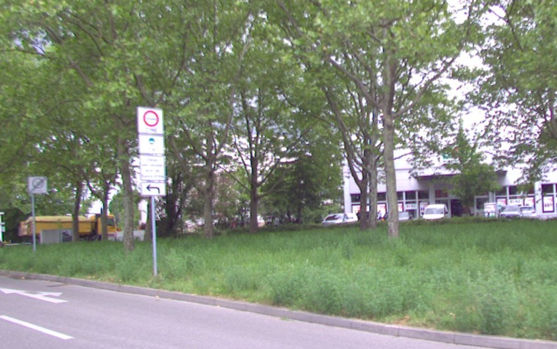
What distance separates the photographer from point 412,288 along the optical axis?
776cm

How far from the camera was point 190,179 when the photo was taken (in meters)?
29.3

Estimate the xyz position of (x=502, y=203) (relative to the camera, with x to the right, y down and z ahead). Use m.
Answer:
(22.33, 2.78, 55.93)

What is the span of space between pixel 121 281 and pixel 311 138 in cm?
3447

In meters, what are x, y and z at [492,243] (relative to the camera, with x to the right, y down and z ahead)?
(5.40, 1.67, 14.14)

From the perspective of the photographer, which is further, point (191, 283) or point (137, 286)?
point (137, 286)

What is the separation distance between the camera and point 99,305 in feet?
37.2

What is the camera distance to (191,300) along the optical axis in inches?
434

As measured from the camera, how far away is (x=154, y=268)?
1515 centimetres

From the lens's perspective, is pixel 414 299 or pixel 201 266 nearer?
pixel 414 299

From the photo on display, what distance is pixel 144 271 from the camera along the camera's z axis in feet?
50.5

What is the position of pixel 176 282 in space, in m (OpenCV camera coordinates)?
(-2.13, 2.24, 12.83)

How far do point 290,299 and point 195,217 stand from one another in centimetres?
4352

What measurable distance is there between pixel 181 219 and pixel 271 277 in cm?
4215

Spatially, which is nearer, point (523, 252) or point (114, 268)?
point (523, 252)

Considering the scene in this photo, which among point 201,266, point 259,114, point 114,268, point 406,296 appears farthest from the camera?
point 259,114

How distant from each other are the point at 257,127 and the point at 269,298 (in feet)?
116

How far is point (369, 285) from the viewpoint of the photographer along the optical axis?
7.98 meters

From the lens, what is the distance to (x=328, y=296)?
825 cm

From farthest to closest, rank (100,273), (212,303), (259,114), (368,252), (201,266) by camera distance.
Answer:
(259,114) → (100,273) → (368,252) → (201,266) → (212,303)

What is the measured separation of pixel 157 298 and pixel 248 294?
2.61 metres

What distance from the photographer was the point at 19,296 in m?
13.5

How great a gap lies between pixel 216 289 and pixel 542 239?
9.00 m
